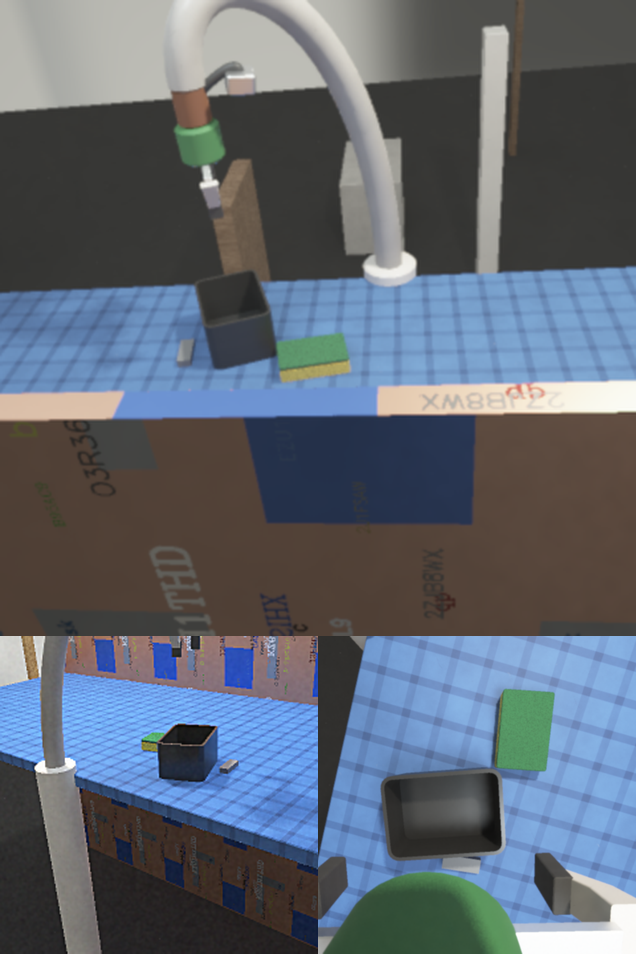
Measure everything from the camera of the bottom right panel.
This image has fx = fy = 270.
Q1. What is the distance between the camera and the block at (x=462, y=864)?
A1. 15.4 in

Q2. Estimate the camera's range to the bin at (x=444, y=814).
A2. 15.4 in

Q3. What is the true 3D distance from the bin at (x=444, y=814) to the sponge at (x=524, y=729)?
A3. 6.3 in

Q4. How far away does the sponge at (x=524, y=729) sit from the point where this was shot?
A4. 14.0 in

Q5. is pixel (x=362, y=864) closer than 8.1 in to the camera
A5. nope

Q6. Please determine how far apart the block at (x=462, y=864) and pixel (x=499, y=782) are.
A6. 5.8 in

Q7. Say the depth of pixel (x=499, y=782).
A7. 12.3 in

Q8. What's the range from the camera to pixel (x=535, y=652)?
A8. 14.6 in

